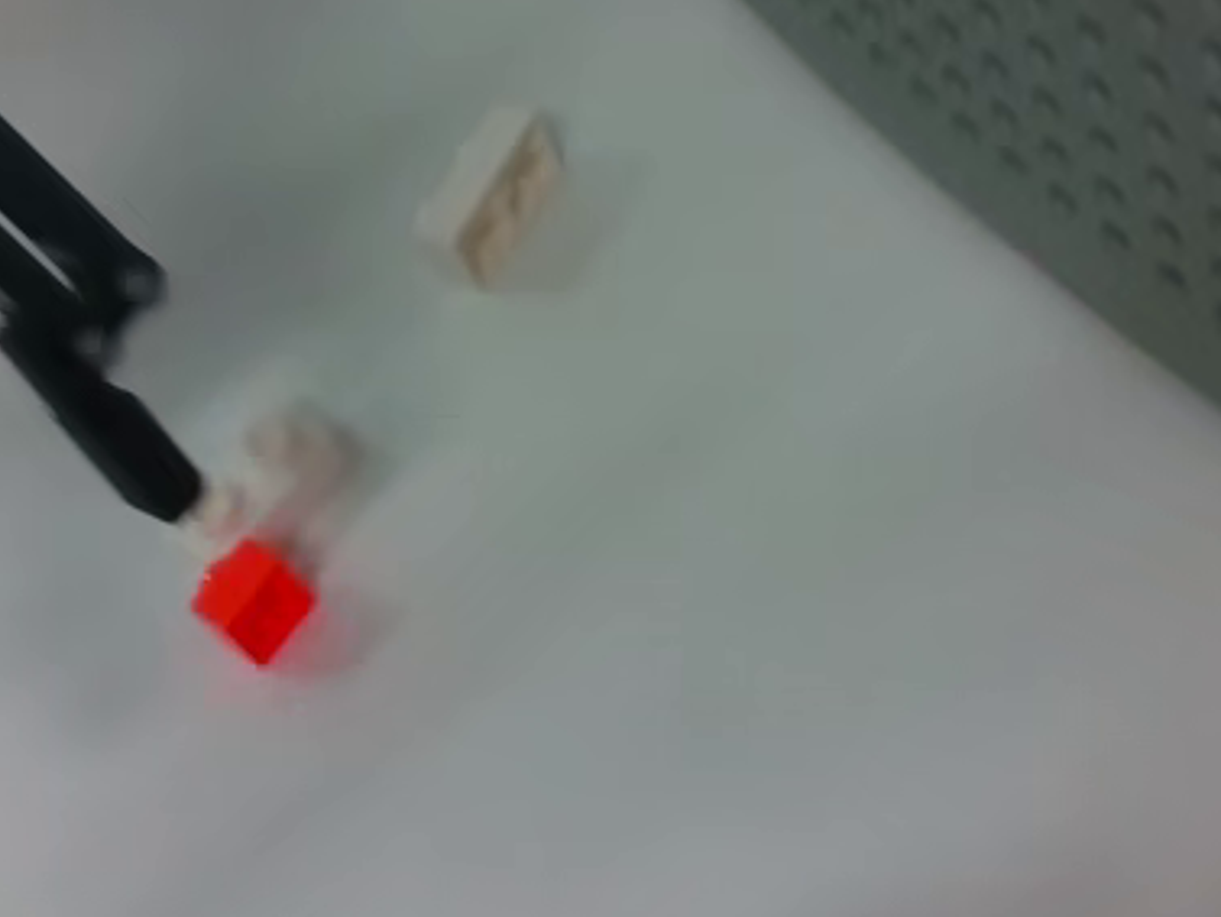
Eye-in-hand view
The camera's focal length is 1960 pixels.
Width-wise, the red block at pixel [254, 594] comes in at 1.8 cm.
